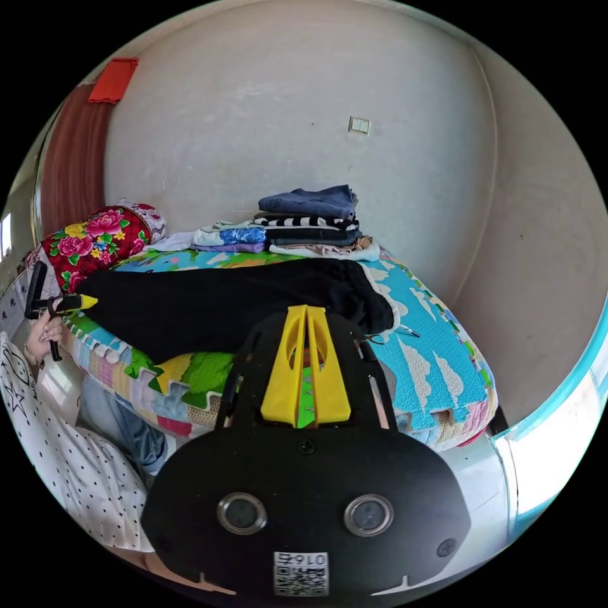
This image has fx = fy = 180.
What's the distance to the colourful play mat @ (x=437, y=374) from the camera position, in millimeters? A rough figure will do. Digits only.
355

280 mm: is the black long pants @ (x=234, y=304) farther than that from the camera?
yep

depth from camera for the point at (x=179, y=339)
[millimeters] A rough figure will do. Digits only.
358

